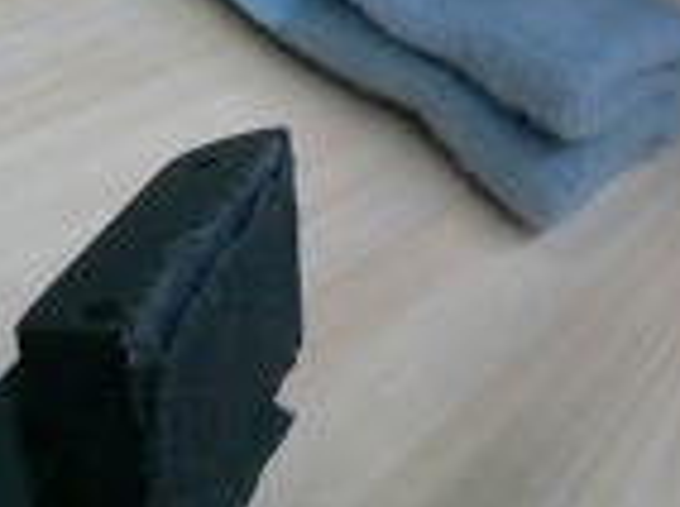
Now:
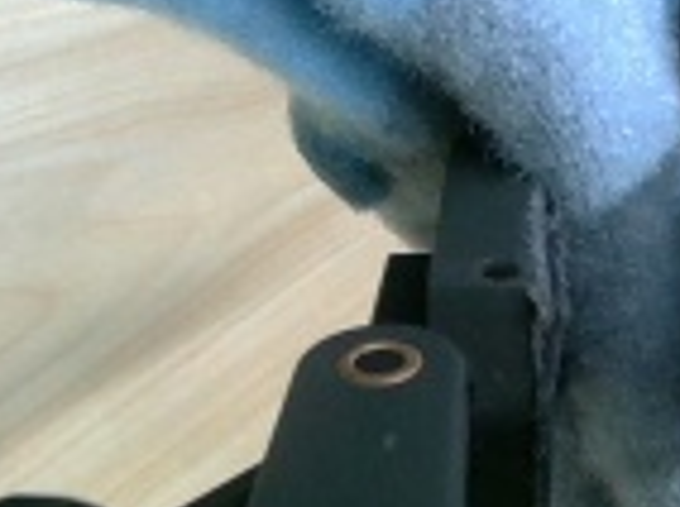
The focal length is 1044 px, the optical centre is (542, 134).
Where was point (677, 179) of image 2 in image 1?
moved
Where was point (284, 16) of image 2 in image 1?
moved
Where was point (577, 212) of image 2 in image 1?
moved
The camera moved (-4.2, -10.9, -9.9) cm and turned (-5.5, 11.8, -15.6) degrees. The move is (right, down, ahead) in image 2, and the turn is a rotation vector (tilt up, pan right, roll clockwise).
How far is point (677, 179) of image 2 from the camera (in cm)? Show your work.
Same point in image 1: it moved, so can't triangulate
Estimated depth ≈ 9.2 cm
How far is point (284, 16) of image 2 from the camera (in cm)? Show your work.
Same point in image 1: it moved, so can't triangulate
Estimated depth ≈ 8.8 cm
